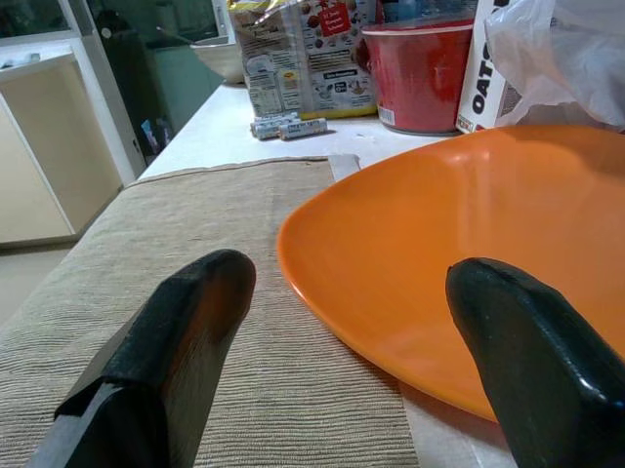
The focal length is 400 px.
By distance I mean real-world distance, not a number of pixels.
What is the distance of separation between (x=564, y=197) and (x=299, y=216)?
0.15 m

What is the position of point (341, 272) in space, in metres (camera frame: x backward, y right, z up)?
(-0.176, 0.011, -0.018)

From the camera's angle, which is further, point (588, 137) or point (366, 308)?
point (588, 137)

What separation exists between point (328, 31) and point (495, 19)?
200 millimetres

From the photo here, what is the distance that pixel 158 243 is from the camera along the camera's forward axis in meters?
0.23

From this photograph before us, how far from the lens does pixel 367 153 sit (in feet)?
1.06

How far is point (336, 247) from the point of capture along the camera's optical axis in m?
0.19

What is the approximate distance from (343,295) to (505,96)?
19.8 centimetres

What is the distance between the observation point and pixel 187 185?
0.992 feet

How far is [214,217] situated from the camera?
0.25m

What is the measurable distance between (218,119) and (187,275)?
42.6cm

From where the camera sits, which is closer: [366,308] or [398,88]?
[366,308]

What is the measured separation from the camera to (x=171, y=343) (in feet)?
0.21

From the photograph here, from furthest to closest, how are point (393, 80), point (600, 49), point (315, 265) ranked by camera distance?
1. point (393, 80)
2. point (600, 49)
3. point (315, 265)

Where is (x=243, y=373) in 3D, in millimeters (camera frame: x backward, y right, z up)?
(-142, -27, -52)

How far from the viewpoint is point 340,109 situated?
410mm

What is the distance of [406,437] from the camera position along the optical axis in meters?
0.12

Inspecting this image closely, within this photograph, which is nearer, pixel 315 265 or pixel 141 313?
pixel 141 313

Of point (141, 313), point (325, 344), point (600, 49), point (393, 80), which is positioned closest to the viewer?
point (141, 313)

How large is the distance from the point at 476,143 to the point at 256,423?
0.24 m

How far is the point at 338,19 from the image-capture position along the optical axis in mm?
363

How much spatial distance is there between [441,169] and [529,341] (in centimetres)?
20.9

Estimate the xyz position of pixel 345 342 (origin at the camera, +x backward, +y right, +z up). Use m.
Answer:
(-0.136, 0.010, -0.039)
